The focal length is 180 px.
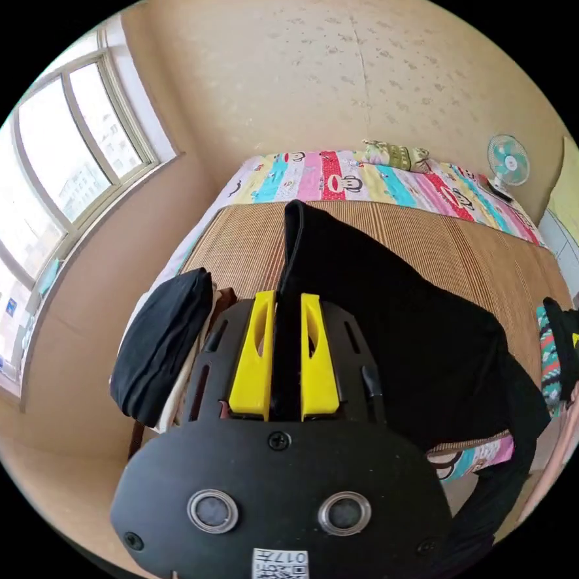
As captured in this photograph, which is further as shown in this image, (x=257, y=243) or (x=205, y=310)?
(x=257, y=243)

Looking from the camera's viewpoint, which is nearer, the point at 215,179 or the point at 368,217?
the point at 368,217

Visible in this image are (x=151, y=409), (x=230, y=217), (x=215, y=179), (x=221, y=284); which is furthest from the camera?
(x=215, y=179)

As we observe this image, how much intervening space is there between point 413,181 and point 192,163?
1.481 m

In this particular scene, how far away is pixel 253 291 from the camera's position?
0.520m

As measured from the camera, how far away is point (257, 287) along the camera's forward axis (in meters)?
0.523

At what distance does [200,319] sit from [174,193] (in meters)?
1.135

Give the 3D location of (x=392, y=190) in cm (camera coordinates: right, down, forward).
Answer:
(46.9, -45.6, 70.0)

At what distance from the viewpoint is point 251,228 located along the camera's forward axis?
689mm

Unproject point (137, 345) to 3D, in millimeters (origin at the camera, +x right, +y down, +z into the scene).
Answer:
(-370, 131, 344)

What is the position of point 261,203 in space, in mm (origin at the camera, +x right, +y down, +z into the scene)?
(-125, -391, 784)

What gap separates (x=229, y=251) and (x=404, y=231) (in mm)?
623

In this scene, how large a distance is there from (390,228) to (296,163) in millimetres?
763

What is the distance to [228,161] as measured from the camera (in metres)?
1.204

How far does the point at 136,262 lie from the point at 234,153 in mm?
1035

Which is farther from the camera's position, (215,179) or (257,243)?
(215,179)

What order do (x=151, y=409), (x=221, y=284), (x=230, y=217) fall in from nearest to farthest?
(x=151, y=409), (x=221, y=284), (x=230, y=217)

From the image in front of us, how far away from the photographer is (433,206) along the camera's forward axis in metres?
0.611

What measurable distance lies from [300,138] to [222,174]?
699mm

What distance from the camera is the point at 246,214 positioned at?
0.756 m

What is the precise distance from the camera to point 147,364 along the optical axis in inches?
11.85

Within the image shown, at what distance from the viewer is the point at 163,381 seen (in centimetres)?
28.5

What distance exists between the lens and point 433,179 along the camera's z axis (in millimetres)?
739
